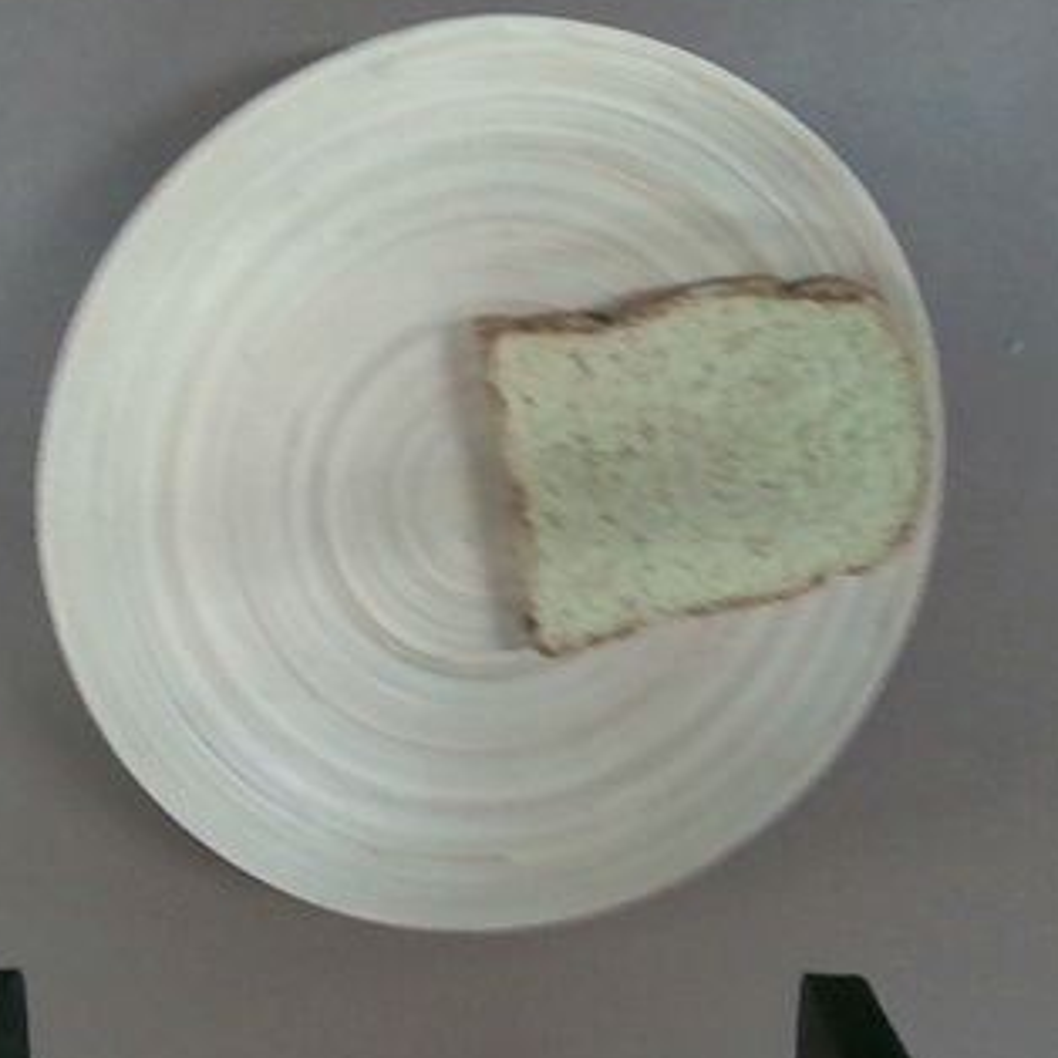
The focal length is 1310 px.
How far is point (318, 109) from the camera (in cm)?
38.2
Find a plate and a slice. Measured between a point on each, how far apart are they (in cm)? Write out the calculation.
Plate: at (271, 523), depth: about 42.6 cm
Slice: at (712, 443), depth: about 43.8 cm
Gap in the image plane: about 14.8 cm
Depth gap = 43.8 - 42.6 = 1.2 cm
Distance = sqrt(gap in the image plane^2 + depth gap^2) = sqrt(14.8^2 + 1.2^2) = 14.8 cm
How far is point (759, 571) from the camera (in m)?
0.452
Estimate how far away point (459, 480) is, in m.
0.444
